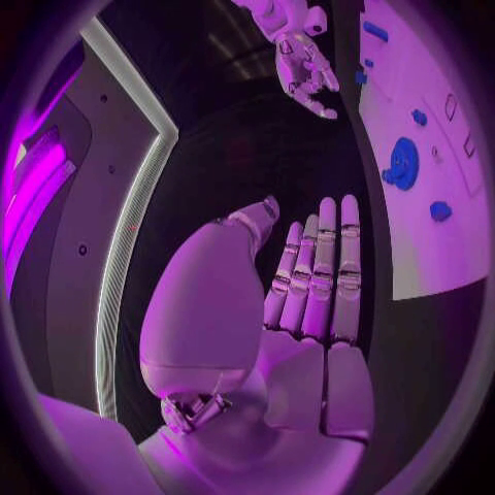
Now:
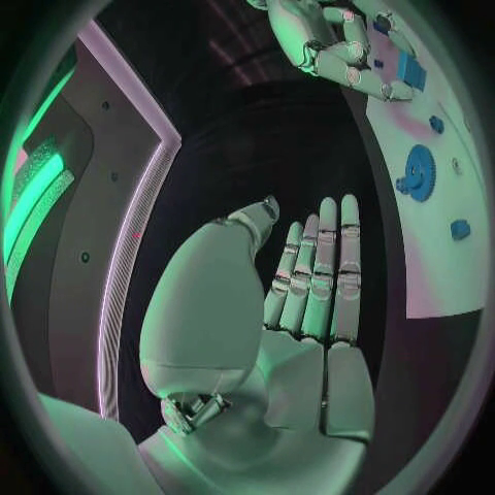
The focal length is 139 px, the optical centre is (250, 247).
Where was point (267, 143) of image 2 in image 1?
[265, 139]
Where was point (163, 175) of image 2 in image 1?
[160, 168]
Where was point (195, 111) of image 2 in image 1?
[193, 105]
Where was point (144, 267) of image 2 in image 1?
[141, 260]
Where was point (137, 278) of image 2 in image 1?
[134, 271]
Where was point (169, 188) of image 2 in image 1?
[166, 181]
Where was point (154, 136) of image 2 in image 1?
[151, 129]
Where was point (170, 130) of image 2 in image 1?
[168, 123]
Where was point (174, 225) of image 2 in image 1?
[172, 217]
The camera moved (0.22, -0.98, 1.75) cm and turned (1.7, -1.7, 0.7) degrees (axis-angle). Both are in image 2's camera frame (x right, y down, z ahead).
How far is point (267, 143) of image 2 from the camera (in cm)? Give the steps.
In image 1: (265, 139)
Lens distortion: too large to triangulate
Depth ≈ 77.4 cm
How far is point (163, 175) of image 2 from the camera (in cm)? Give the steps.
In image 1: (160, 168)
Lens distortion: too large to triangulate
Depth ≈ 131.4 cm
